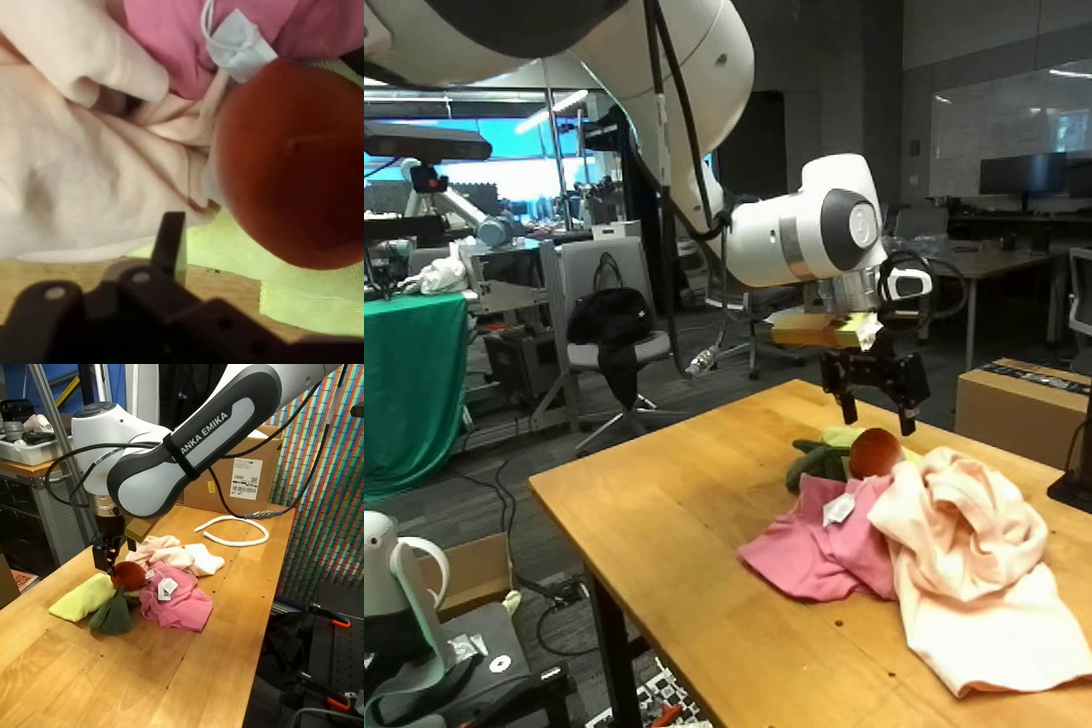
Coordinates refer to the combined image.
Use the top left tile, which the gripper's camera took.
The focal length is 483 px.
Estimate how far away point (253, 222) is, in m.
0.171
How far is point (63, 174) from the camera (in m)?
0.164
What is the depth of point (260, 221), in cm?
16.9
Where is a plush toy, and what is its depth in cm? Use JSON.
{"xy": [309, 168], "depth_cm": 15.8}
